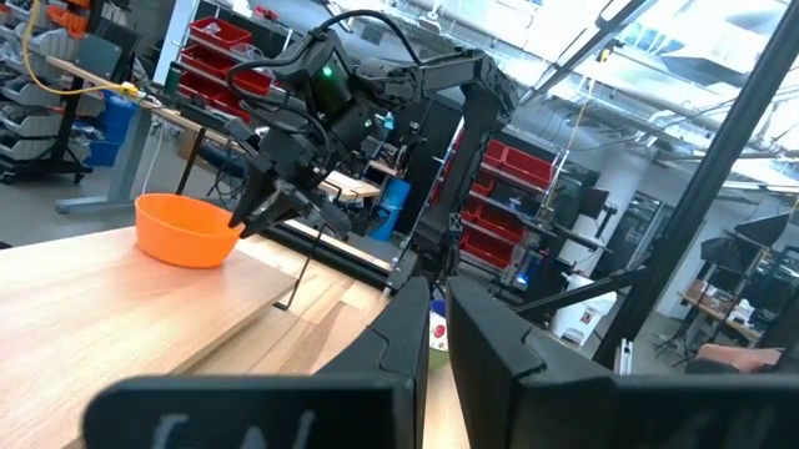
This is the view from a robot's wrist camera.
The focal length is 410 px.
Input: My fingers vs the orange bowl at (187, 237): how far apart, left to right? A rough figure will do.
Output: Left by 241 mm
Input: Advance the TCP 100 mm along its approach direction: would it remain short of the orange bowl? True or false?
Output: True
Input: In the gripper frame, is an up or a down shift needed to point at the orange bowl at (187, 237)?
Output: Down
